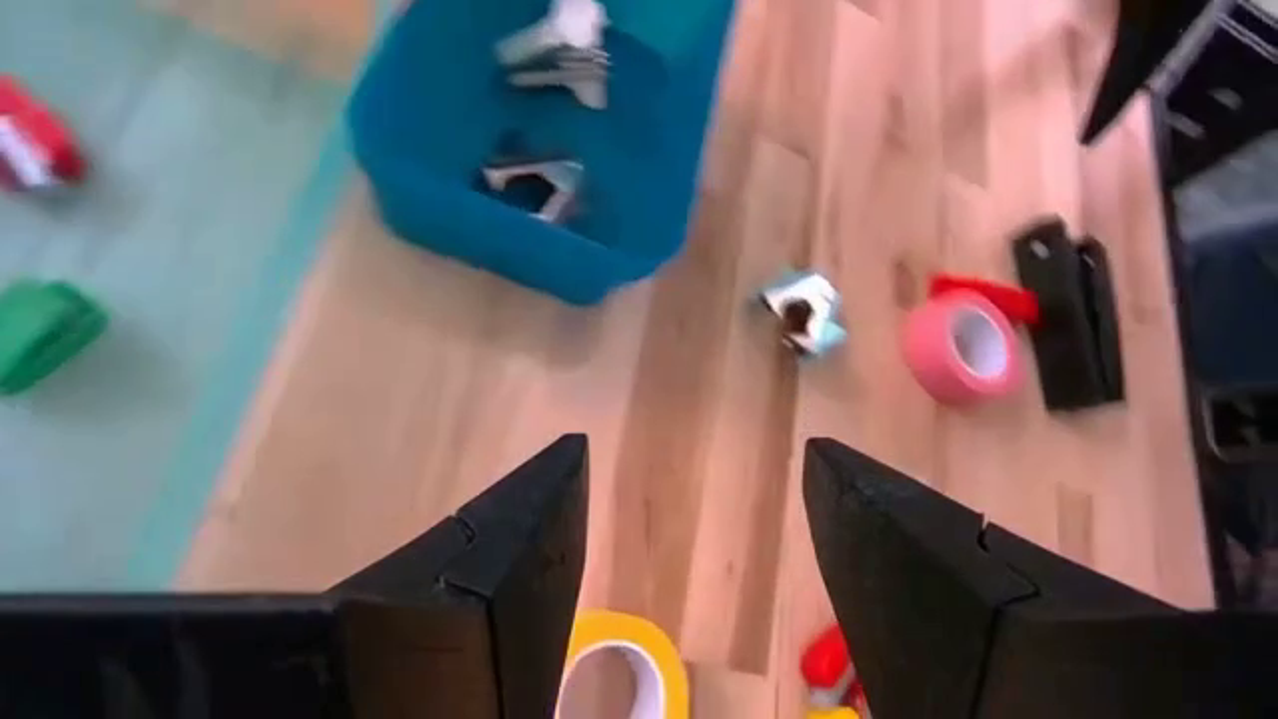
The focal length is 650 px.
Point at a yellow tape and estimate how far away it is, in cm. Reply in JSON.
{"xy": [622, 670], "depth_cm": 26.1}
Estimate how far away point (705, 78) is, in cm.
29.9
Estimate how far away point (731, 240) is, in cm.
34.5
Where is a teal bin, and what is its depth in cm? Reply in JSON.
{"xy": [530, 148], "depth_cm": 31.4}
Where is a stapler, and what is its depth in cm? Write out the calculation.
Position in the image: (1063, 314)
Opposite edges: (1051, 218), (1091, 406)
Apparent size = sqrt((1091 - 1051)^2 + (406 - 218)^2) = 192 px
Physical size: about 12.1 cm
Distance = focal length * physical size / apparent size = 650 * 12.1 / 192 = 41.0 cm
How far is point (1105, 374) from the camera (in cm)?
38.1
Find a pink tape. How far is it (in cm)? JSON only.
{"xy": [959, 346], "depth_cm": 36.4}
